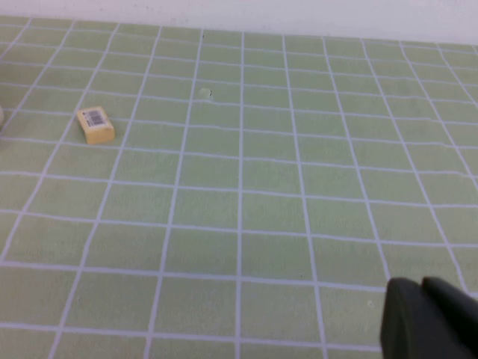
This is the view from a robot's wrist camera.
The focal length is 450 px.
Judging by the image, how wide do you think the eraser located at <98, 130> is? 2.2 centimeters
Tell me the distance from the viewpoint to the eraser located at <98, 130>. 37.4 centimeters
